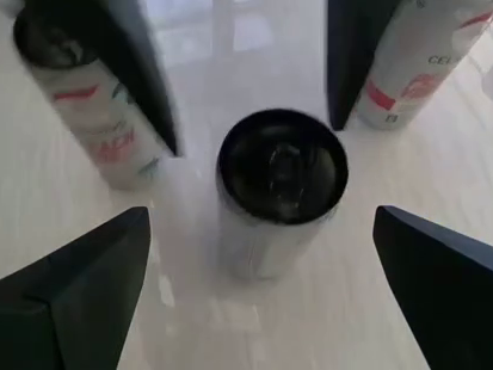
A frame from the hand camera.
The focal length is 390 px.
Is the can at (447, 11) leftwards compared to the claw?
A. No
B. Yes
A. No
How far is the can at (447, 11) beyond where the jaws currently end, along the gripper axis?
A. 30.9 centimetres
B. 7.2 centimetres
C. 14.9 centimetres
C. 14.9 centimetres
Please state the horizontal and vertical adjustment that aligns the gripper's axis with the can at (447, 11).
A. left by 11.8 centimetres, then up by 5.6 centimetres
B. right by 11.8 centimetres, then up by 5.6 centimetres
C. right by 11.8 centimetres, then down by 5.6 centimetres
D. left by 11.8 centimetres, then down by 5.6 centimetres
B. right by 11.8 centimetres, then up by 5.6 centimetres
